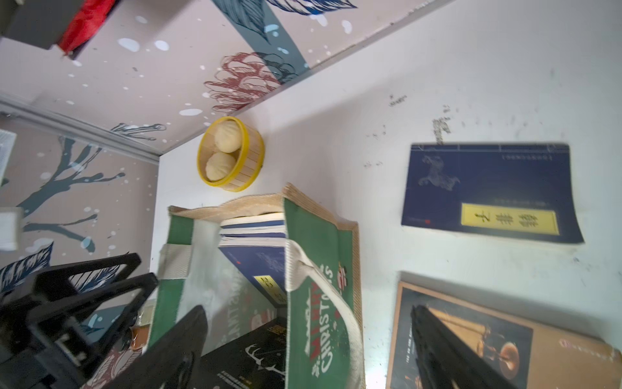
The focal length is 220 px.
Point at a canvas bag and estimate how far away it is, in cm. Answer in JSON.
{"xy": [329, 312], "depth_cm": 28.0}
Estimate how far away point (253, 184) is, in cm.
53.1
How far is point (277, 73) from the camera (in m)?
0.552
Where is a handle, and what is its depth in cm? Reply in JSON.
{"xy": [301, 268], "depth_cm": 19.6}
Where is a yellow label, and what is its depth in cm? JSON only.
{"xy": [489, 216], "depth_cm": 28.9}
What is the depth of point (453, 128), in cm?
35.0
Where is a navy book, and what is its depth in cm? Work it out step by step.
Pixel: (491, 189)
Endpoints: (492, 235), (502, 144)
Size in the image = √((502 - 492)² + (235 - 144)²) = 92 px
Real size ≈ 12.4 cm
Depth = focal length · real size / size in the image = 220 · 12.4 / 92 = 29.7 cm
